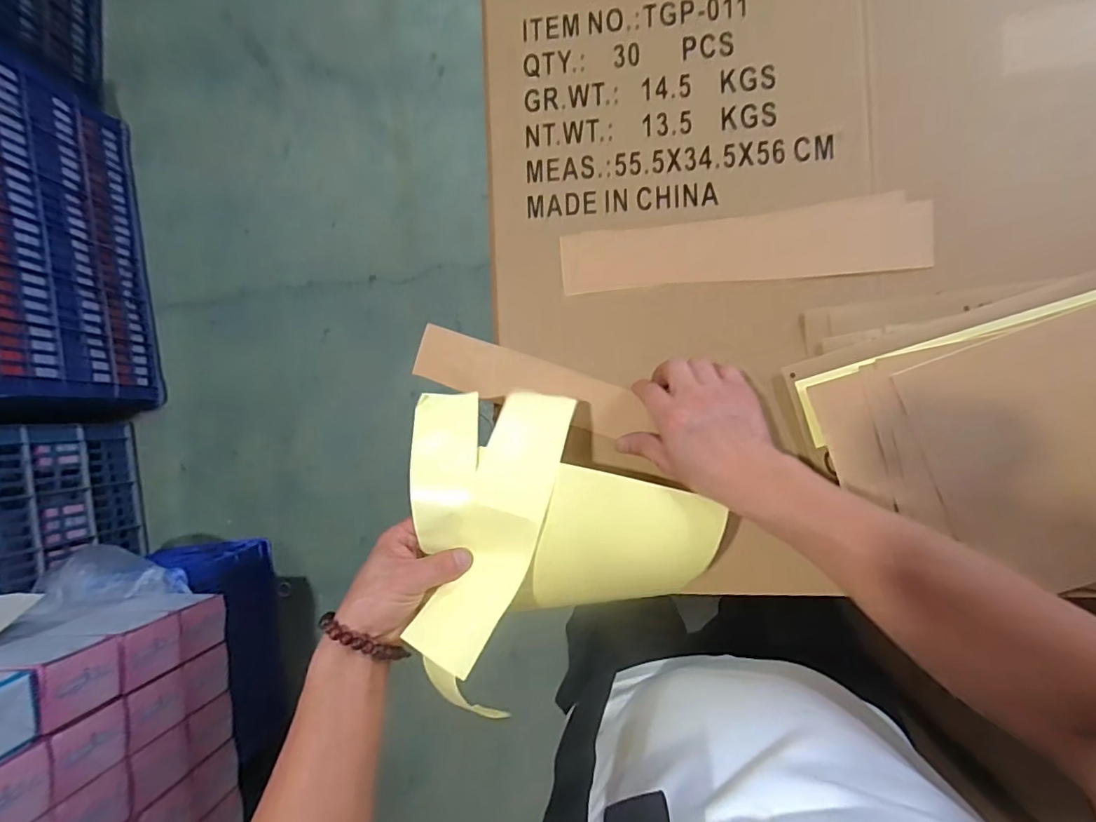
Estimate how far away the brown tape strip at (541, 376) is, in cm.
47.2
